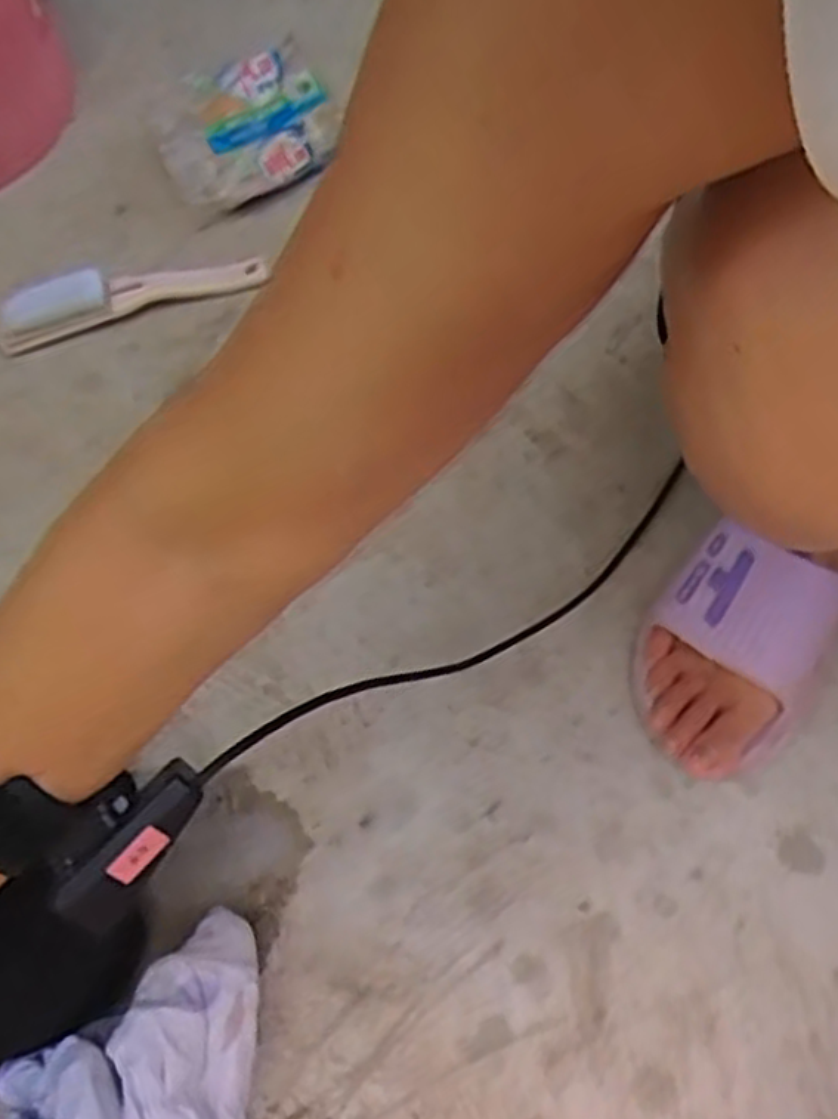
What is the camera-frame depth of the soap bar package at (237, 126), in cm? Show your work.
Opposite edges: (164, 164), (329, 93)
Real size across the view ≈ 15.5 cm
Size in pixels = sqrt((329 - 164)^2 + (164 - 93)^2) = 180 px
Focal length ≈ 990 px
Depth = focal length * real size / size in pixels = 990 * 15.5 / 180 = 85.2 cm
